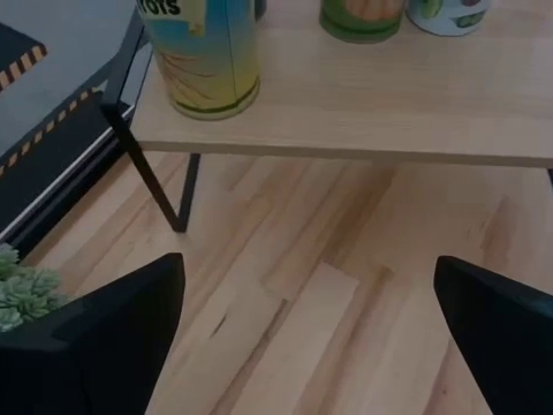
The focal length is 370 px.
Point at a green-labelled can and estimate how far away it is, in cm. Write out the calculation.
Location: (360, 21)
Edges: (320, 21), (400, 21)
Size in the image = 400 - 320 = 80 px
Physical size ~ 6.2 cm
Depth = focal length * physical size / size in the image = 370 * 6.2 / 80 = 28.7 cm
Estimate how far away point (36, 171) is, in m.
1.396
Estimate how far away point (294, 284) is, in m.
0.354
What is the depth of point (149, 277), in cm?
8.6
